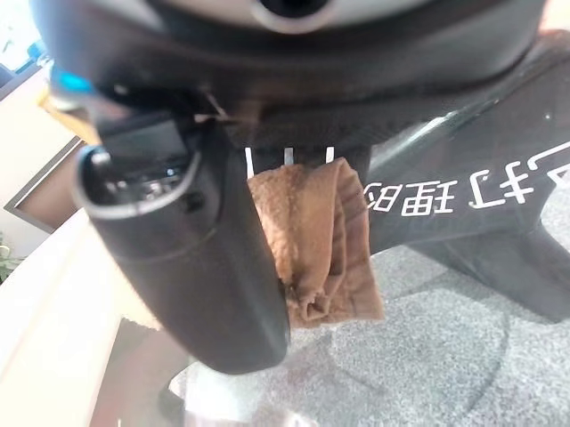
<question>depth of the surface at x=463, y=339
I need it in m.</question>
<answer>~0.39 m</answer>
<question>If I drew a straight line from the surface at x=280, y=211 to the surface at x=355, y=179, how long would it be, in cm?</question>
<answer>~3 cm</answer>
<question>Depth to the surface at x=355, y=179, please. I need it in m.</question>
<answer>~0.09 m</answer>
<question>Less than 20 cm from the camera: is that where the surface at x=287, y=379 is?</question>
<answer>no</answer>
